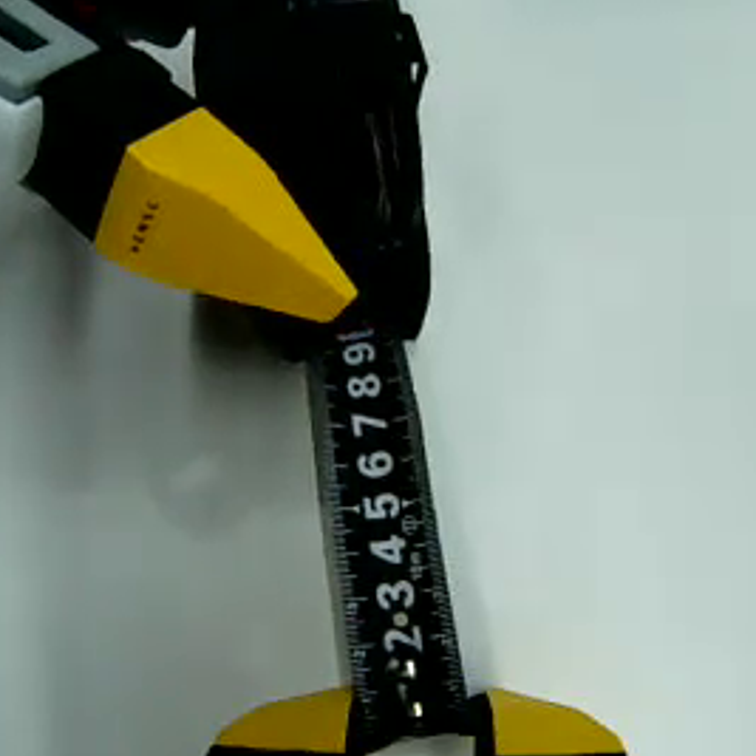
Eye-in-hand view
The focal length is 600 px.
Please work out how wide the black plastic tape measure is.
2.3 cm
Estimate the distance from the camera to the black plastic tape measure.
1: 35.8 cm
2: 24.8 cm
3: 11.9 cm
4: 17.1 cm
3
